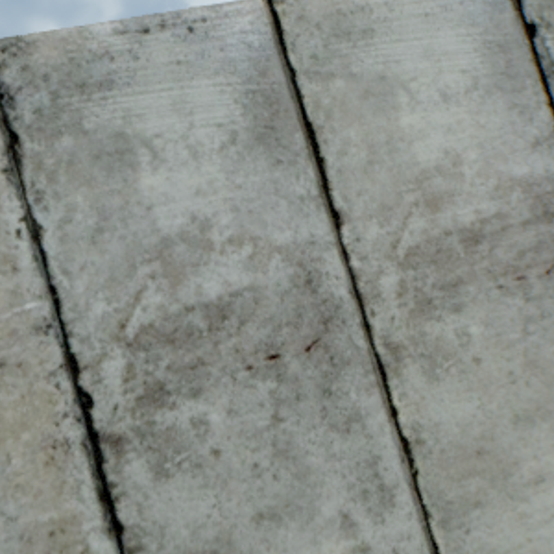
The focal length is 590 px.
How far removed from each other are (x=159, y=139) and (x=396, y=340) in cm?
128

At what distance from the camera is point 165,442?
2.18 metres

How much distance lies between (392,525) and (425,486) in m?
0.21

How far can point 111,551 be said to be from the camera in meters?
2.07

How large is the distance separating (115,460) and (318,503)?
32.0 inches

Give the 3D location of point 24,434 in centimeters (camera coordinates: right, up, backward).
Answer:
(-91, -57, -202)

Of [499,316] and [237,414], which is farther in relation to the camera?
[499,316]

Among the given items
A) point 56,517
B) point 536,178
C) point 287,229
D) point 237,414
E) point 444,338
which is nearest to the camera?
point 56,517

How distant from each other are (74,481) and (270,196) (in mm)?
1337

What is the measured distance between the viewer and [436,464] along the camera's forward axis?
254cm

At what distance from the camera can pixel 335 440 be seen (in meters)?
2.41

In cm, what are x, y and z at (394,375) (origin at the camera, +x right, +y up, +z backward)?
(46, -41, -253)

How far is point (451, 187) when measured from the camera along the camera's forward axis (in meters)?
2.74

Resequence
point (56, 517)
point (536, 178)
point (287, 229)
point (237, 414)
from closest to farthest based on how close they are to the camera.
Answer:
point (56, 517) → point (237, 414) → point (287, 229) → point (536, 178)

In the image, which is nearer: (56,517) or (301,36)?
(56,517)

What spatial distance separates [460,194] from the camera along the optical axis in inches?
108

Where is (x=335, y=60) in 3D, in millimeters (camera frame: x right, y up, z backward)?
(235, 945, -2632)

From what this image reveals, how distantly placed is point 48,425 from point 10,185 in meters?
0.91

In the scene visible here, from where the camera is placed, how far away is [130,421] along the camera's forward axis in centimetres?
215

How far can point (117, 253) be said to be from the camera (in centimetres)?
221

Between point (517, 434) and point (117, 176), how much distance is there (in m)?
2.00

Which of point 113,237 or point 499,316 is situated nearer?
point 113,237

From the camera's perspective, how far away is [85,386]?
2111mm
